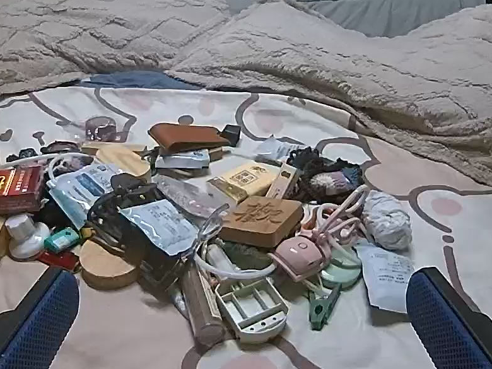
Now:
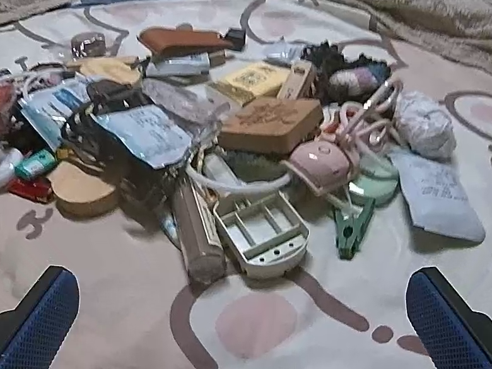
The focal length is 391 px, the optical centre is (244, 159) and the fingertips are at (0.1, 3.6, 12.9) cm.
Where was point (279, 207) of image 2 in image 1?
[265, 290]
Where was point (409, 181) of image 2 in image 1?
[369, 270]
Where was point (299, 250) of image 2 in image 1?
[280, 323]
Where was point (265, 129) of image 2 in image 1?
[256, 227]
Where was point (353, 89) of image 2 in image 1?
[330, 189]
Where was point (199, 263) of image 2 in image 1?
[204, 331]
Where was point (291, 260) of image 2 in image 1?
[274, 330]
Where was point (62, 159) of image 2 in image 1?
[86, 237]
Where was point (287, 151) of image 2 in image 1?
[274, 246]
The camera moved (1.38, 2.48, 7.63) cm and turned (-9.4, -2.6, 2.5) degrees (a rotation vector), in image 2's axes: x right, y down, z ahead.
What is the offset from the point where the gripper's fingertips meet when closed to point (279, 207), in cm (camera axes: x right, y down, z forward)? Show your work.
Match in image 1: (265, 290)
Lens distortion: too large to triangulate
Depth by eye ~ 25.6 cm
Right of the camera = (x - centre x) * depth / focal length = (279 - 244) * 25.6 / 391 = 2.3 cm
Down from the camera = (y - centre y) * depth / focal length = (207 - 159) * 25.6 / 391 = 3.1 cm
Offset = (right, down, depth) - fingertips = (2.3, 3.1, 25.6) - (0.1, 3.6, 12.9) = (2.2, -0.5, 12.7) cm
If I closed now, would that point be between the fingertips? no
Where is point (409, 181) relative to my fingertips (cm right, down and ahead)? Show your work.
Match in image 1: (369, 270)
Lens distortion: noticeable, but triangulation still works here
Corrected for the turn = (369, 270) rotated by (9.4, 2.6, -2.5) degrees = (388, 199)
Disparity in x = 388 - 409 = -21 px
Pixels from centre = 388 - 244 = 144 px
Depth = (focal length * move right - pixels from centre * move ahead) / disparity = (391 * 1.38 - 144 * 7.63) / (-21) = (539.58 - 1098.72) / (-21) = -559.14 / (-21) = 26.6 cm
Right of the camera ~ 12.0 cm
Down from the camera ~ 1.6 cm
Offset = (right, down, depth) - fingertips = (12.0, 1.6, 26.6) - (0.1, 3.6, 12.9) = (11.9, -2.0, 13.7) cm
If I closed now, would that point be between the fingertips? no
